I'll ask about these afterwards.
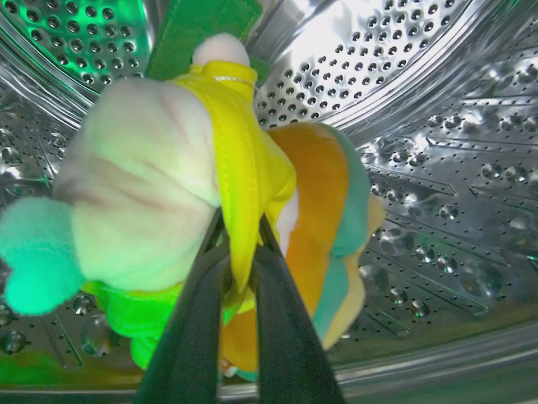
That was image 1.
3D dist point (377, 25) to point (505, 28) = 0.121 metres
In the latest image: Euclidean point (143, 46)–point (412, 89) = 0.283 metres
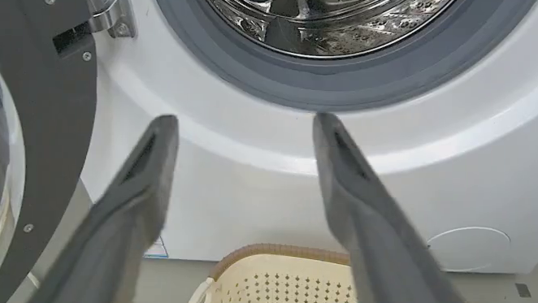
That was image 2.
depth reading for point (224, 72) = 0.397 metres
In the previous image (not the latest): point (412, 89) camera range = 0.302 metres
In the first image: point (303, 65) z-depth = 0.288 metres
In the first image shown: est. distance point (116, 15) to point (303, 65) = 0.188 metres
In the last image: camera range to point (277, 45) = 0.475 metres
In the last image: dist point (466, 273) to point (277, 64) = 0.446 metres
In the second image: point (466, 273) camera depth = 0.633 metres
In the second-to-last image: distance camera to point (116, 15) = 0.232 metres
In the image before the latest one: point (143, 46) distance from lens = 0.250 metres
